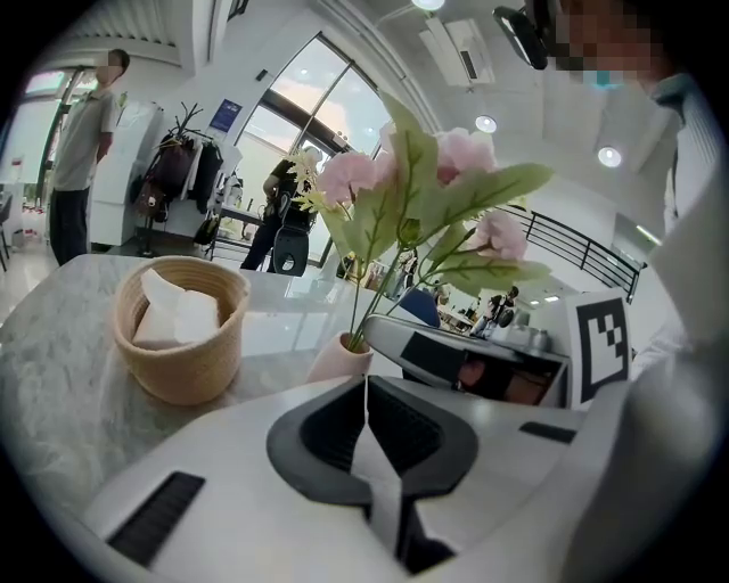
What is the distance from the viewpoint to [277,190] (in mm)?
1241

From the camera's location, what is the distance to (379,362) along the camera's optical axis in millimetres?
373

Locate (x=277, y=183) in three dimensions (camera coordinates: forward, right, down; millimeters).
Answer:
(1199, -709, -883)

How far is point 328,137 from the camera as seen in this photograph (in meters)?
2.65

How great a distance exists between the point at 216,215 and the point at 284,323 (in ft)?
8.65

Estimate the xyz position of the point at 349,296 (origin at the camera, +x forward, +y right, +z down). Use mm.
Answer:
(740, -63, 25)

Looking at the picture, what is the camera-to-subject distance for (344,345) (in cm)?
15.3

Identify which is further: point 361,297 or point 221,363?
point 361,297

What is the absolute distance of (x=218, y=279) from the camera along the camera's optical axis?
23.0cm

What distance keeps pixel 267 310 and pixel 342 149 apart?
3.93 meters

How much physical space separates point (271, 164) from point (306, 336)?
134.13 inches

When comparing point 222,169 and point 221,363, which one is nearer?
point 221,363

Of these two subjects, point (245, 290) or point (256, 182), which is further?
point (256, 182)

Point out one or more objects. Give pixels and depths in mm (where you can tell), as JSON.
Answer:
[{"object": "person", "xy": [80, 138]}, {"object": "pink vase", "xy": [340, 359], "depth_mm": 134}]

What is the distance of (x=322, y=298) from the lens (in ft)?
1.87

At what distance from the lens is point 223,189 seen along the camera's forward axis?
1.73 metres

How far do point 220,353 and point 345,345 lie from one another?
0.393 ft

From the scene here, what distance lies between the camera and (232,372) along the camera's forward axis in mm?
163
